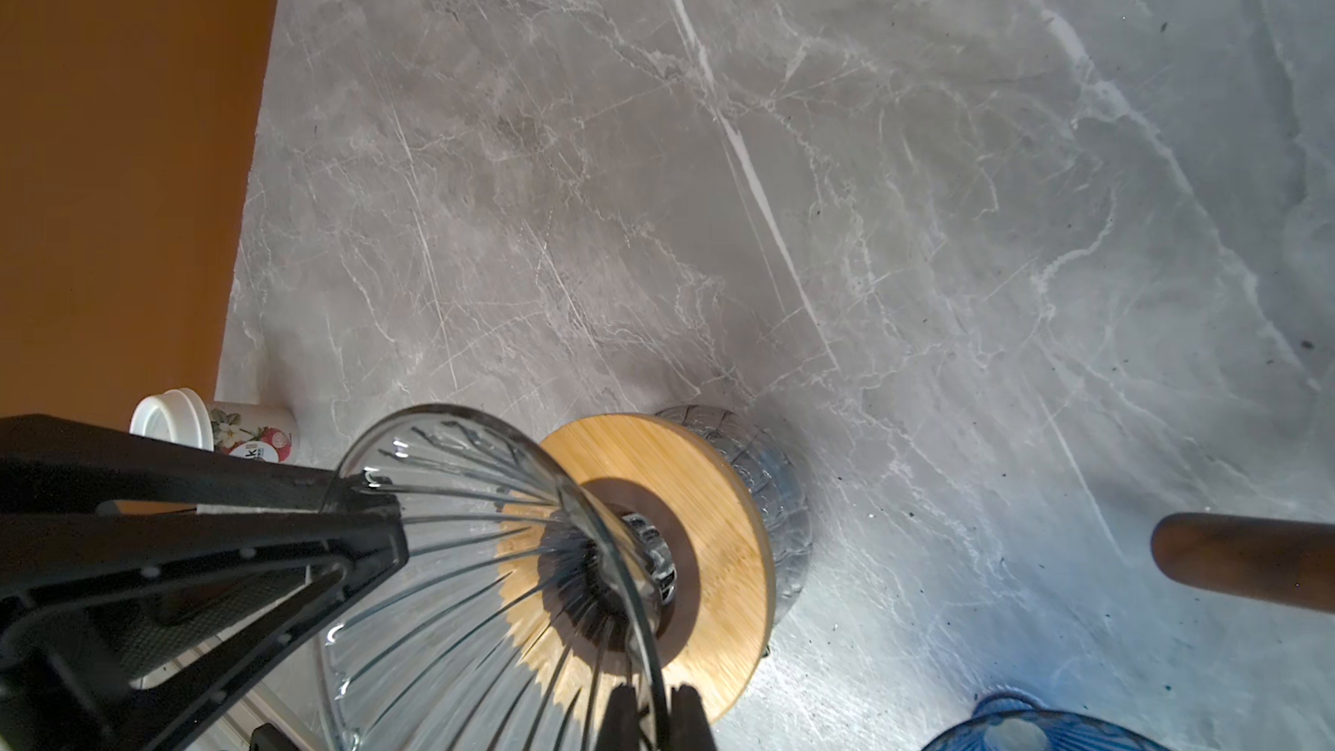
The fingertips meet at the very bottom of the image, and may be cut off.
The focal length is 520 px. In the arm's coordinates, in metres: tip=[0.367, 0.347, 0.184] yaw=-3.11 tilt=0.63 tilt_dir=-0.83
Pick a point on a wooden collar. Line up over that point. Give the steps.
Wooden collar: pixel (713, 513)
Where the gripper would land: (751, 603)
Error right in the image ≈ -0.011 m
Error up in the image ≈ 0.023 m
Image right, in the arm's axes = (cos(yaw), sin(yaw)) = (cos(-3.11), sin(-3.11)) = (-1.000, -0.032)
Image up, in the arm's axes = (-sin(yaw), cos(yaw)) = (0.032, -1.000)
Move = error right * image right + error up * image up = -0.011 * (-1.000, -0.032) + 0.023 * (0.032, -1.000) = (0.012, -0.023) m
New position = tip + move = (0.367, 0.347) + (0.012, -0.023) = (0.379, 0.324) m
Length of the move = sqrt(0.012^2 + (-0.023)^2) = 0.026 m
Lined up already (within 0.02 m)? 0.026 >= 0.02, so no
